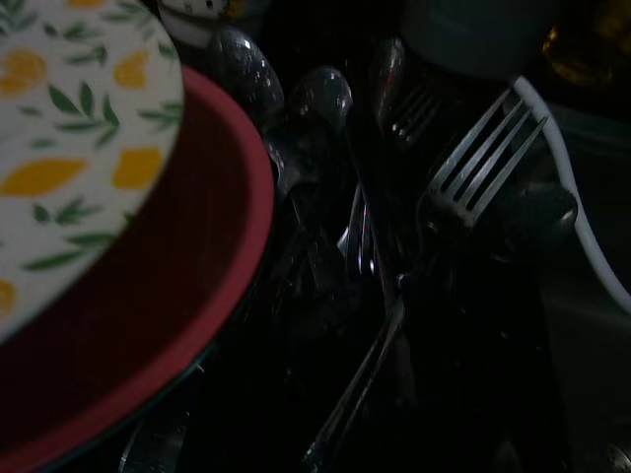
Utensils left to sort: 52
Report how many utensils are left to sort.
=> There are 52 utensils left to sort.
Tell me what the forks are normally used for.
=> Picking up and eating food
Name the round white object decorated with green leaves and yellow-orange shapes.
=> A patterned plate
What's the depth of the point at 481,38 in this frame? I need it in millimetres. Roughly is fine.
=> 288
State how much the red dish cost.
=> Can't tell from the photo
